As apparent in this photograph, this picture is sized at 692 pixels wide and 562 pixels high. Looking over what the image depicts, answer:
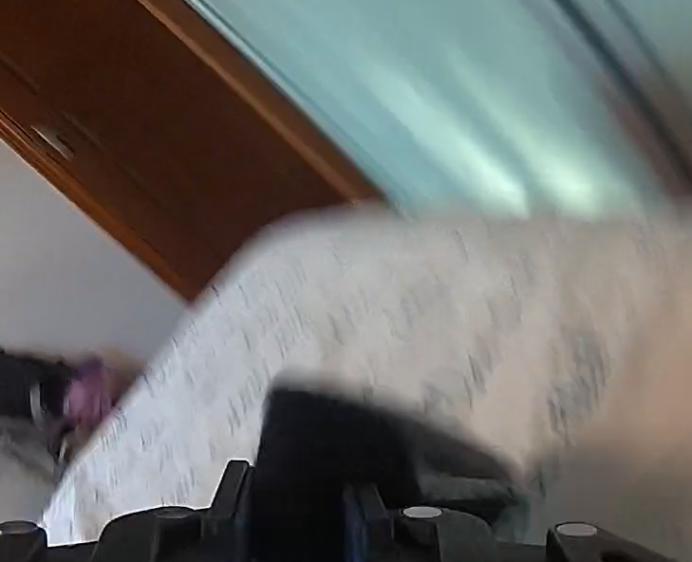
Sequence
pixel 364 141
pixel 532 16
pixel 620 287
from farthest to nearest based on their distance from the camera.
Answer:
pixel 364 141
pixel 532 16
pixel 620 287

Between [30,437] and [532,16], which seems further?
[30,437]

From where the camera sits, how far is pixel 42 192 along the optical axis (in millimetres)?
2230

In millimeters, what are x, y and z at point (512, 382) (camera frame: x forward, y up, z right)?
(214, -31, 51)

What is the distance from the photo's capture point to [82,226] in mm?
2284

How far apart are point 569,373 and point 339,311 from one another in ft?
0.545

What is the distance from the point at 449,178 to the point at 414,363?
0.975 meters

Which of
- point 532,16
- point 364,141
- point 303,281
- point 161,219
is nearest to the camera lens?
point 303,281

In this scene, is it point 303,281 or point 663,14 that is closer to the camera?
point 303,281

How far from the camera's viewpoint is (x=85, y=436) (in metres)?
1.950

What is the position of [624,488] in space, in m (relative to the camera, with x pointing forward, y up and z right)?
(0.153, -0.048, 0.066)

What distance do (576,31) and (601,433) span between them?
0.606 m

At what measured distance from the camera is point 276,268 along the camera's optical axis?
0.485 meters

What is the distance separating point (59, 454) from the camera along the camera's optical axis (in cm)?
190.6

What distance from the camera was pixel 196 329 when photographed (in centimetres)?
53.8

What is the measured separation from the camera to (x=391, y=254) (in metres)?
0.344

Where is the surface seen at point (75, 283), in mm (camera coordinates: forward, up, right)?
(2272, -3, -907)

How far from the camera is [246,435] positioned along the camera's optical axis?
0.333m

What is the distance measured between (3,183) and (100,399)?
82.2cm

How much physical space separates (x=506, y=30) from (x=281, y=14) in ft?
1.595

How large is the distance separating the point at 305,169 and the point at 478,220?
2.292 m

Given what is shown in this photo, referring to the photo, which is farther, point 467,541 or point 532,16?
point 532,16

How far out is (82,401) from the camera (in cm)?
197.0
